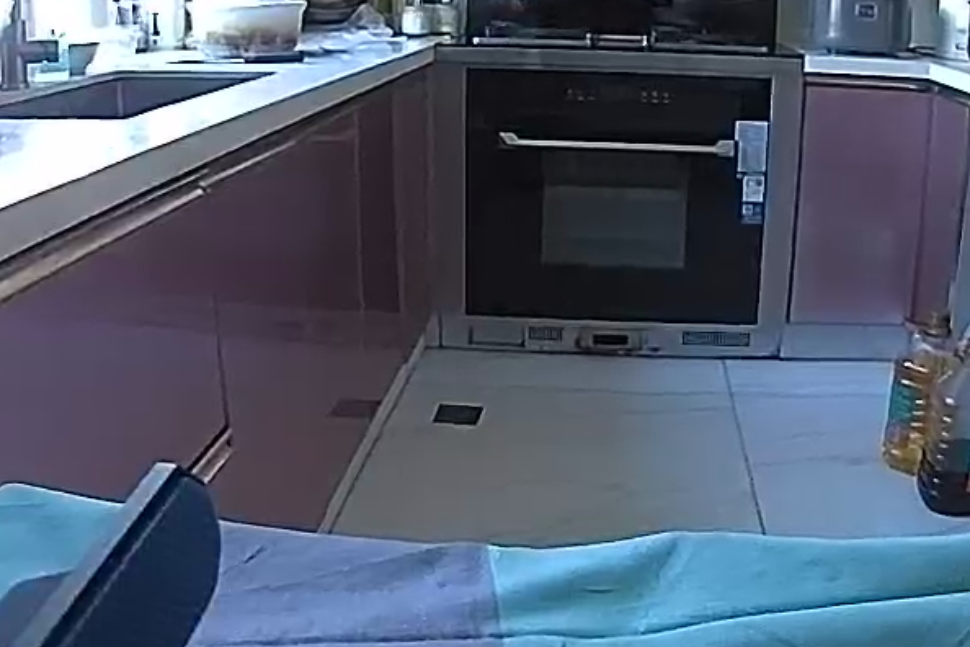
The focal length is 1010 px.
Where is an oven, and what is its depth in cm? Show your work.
Location: (631, 193)
Opposite edges: (462, 191), (791, 209)
Size in the image = √((791 - 462)² + (209 - 191)²) = 329 px
Real size ≈ 80.0 cm
Depth = focal length × real size / size in the image = 1010 × 80.0 / 329 = 245.6 cm
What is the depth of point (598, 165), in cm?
241.6
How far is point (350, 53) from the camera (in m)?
2.051
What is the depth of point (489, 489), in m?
1.827
